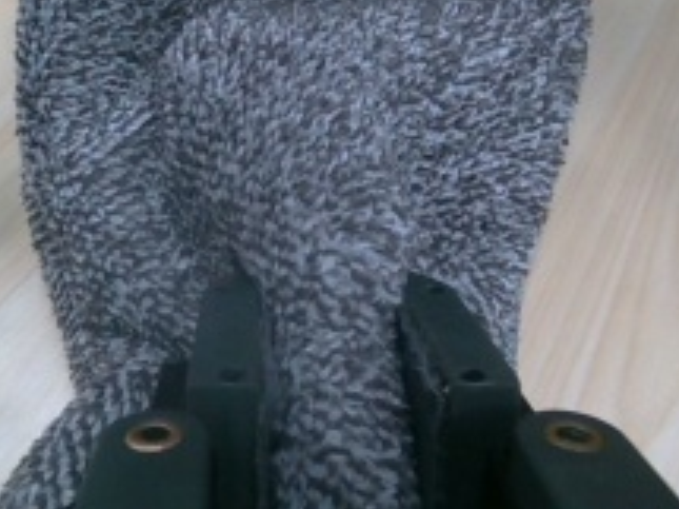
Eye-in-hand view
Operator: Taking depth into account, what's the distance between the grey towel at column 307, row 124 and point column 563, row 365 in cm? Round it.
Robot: 9 centimetres
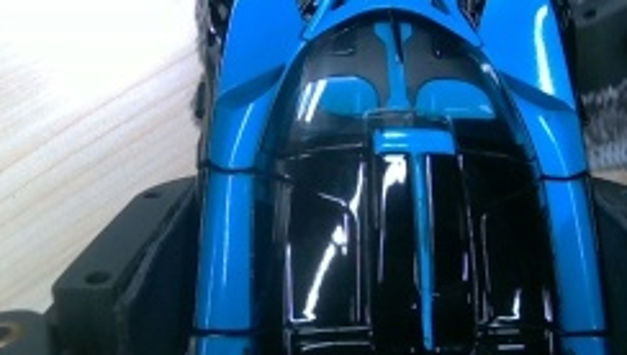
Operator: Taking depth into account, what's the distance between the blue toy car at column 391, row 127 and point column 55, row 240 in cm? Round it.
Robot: 16 centimetres
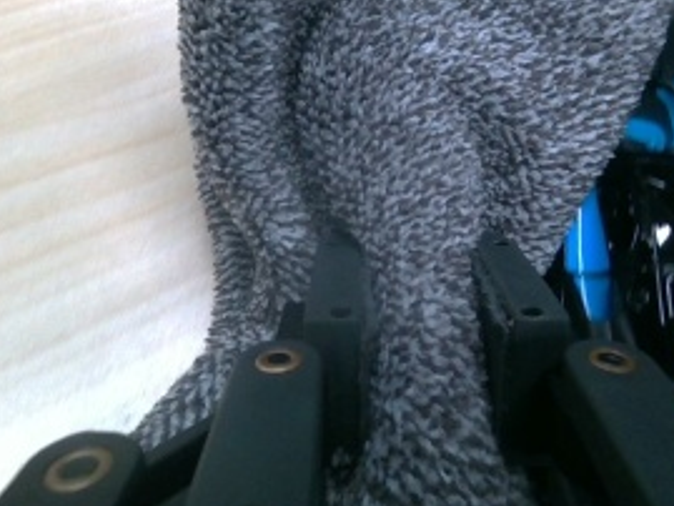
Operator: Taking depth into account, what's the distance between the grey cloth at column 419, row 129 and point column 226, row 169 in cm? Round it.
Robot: 3 centimetres
